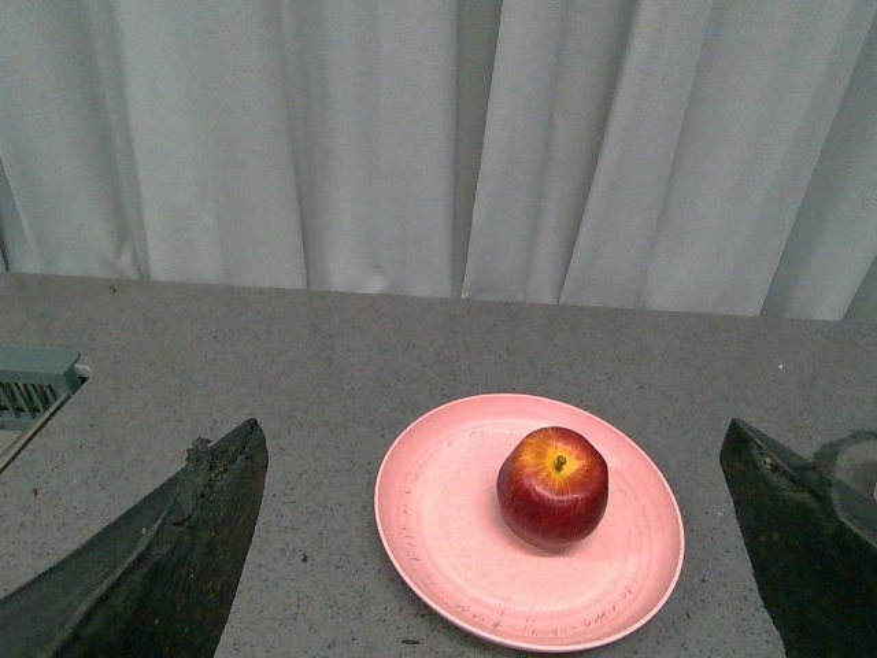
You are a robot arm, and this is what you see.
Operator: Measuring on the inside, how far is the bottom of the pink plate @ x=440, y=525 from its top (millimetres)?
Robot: 23 mm
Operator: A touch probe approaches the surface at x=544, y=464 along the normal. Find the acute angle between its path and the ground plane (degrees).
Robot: 75°
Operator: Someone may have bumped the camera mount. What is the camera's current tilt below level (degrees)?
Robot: 33°
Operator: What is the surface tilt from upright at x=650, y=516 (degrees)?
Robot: 56°
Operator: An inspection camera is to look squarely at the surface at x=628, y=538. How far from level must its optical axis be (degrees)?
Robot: 78°
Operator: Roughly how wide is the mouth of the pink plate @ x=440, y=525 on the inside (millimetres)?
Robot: 215 mm
